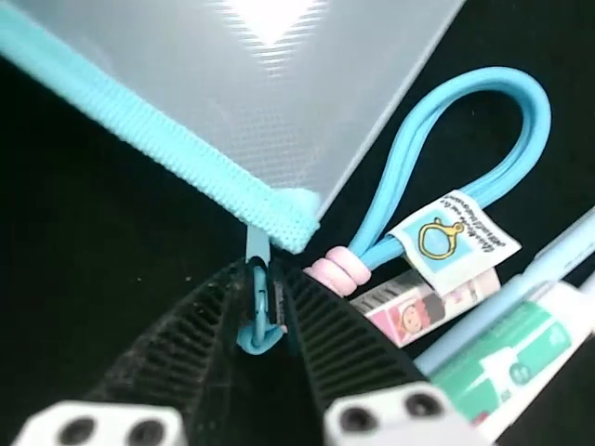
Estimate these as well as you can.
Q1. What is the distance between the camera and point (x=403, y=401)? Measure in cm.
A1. 7.9

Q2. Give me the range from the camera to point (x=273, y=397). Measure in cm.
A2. 13.9

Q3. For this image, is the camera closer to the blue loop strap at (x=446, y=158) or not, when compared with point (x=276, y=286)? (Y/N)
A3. N

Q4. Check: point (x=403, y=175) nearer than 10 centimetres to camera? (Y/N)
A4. N

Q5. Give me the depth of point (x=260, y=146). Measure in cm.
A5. 13.7

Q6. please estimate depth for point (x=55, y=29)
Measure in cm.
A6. 12.3

